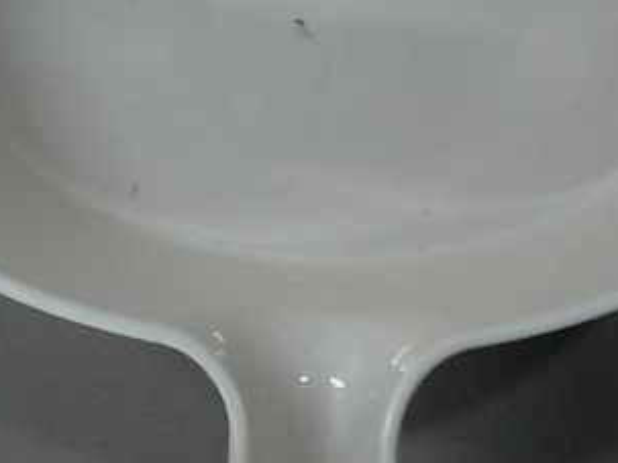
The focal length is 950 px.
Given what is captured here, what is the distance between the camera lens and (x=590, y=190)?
21.9cm

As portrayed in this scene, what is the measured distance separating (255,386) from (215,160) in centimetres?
6.2

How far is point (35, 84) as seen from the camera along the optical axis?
0.224 metres

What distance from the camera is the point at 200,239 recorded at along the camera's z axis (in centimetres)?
22.0

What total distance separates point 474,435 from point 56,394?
10.0 centimetres

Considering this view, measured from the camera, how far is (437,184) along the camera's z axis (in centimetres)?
22.1

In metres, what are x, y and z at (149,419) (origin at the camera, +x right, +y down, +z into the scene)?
(-0.038, 0.045, 0.225)

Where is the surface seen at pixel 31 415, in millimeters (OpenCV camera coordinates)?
(-66, 44, 226)

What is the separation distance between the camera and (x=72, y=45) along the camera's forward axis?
0.224m

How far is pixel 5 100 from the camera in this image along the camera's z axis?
0.734ft

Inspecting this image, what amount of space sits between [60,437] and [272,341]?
0.069m

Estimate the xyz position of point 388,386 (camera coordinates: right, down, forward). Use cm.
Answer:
(1.5, 2.9, 17.9)

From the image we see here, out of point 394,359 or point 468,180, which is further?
point 468,180

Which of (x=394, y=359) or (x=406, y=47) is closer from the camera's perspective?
(x=394, y=359)

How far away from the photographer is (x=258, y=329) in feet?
0.627

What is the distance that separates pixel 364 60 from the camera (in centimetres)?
22.1

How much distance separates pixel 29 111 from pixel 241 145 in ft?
0.167

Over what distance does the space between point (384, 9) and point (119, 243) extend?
0.082m

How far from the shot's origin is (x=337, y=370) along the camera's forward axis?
7.29 inches

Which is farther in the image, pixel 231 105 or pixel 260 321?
pixel 231 105

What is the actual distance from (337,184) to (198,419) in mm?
65
